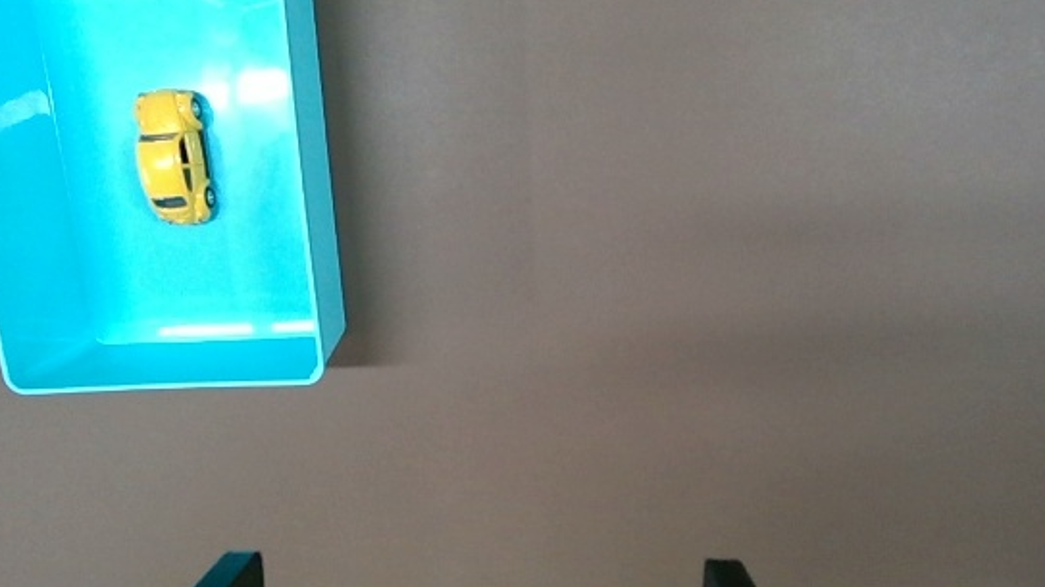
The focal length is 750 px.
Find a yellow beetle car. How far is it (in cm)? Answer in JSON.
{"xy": [172, 158], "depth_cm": 56.9}
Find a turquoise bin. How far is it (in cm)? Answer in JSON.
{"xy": [60, 14], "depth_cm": 58.0}
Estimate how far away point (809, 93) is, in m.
0.586
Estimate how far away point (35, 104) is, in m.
0.578
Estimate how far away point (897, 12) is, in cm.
57.1
